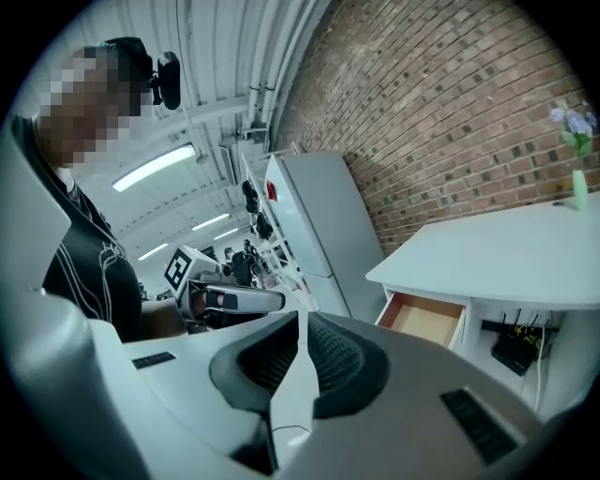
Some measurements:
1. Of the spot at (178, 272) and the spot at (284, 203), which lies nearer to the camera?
The spot at (178, 272) sits closer.
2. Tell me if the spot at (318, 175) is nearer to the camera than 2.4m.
yes
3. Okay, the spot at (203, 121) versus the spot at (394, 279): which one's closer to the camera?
The nearer one is the spot at (394, 279).
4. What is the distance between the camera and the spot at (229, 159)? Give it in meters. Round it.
The camera is 2.18m from the spot at (229, 159).
